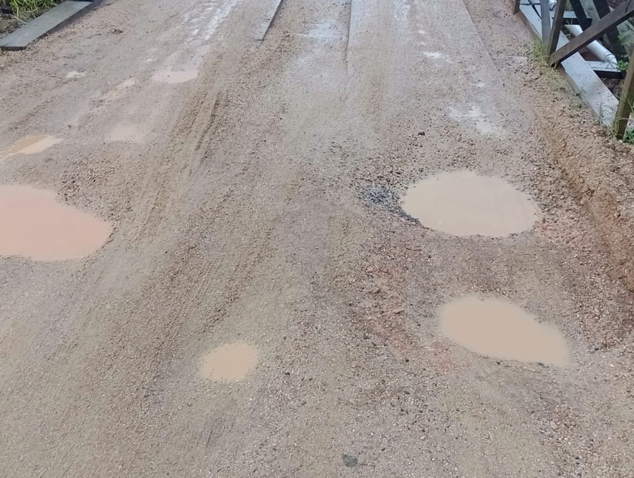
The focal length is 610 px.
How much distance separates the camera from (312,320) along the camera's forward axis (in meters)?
2.78

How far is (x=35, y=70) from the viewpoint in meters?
5.26

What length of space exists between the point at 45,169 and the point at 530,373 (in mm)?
3031

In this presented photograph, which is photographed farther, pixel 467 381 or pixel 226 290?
pixel 226 290

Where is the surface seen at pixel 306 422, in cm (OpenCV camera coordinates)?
(-4, 69, 235)

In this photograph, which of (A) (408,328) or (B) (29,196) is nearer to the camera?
(A) (408,328)

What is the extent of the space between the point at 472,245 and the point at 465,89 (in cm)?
222

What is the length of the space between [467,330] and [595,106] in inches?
103

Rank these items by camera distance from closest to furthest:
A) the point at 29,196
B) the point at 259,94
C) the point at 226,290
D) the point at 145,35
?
the point at 226,290, the point at 29,196, the point at 259,94, the point at 145,35

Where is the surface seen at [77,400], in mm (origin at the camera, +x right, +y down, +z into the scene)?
(-925, 622, 2434)

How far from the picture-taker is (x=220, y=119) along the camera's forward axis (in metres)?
4.48

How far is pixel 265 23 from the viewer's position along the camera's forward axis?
6.33 meters

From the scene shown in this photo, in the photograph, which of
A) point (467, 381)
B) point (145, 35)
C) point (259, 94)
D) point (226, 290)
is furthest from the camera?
point (145, 35)

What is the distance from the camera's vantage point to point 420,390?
8.07 feet

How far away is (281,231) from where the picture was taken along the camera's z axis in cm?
335

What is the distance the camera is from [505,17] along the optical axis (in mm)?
6770

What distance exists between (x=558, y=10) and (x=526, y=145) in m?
1.76

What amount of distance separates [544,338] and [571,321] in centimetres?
19

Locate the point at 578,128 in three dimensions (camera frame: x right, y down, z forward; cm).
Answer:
(186, -78, 427)

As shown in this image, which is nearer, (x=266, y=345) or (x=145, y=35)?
(x=266, y=345)

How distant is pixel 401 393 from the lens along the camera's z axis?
2446 millimetres

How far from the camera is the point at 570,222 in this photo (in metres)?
3.46

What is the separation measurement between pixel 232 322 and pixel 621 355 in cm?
170
